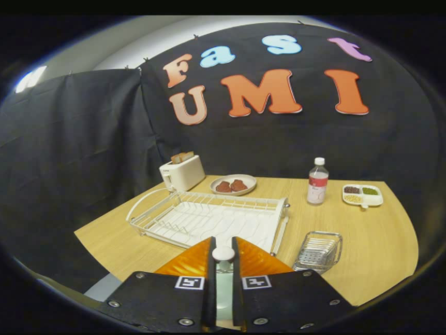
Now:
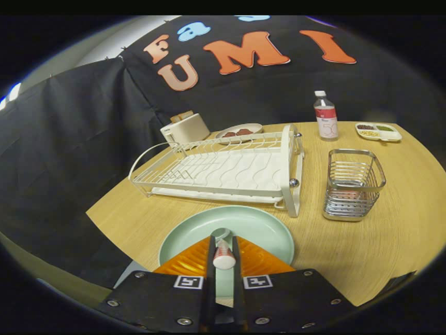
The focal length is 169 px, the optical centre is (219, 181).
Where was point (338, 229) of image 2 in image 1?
hidden
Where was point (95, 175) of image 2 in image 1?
[87, 192]
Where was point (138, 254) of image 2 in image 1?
hidden
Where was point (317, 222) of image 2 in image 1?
hidden
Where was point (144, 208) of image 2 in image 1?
[138, 246]
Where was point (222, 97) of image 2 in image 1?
[224, 142]
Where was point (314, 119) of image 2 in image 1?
[307, 176]
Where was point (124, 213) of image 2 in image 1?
[117, 245]
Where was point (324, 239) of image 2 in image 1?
hidden
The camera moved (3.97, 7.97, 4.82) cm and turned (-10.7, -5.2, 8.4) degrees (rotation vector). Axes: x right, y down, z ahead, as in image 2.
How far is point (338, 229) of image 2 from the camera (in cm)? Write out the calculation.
Same point in image 1: hidden, so can't triangulate
Depth ~ 20.7 cm
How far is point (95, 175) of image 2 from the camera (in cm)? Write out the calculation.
Same point in image 1: (87, 192)
Lens distortion: too large to triangulate
Depth ~ 89.7 cm
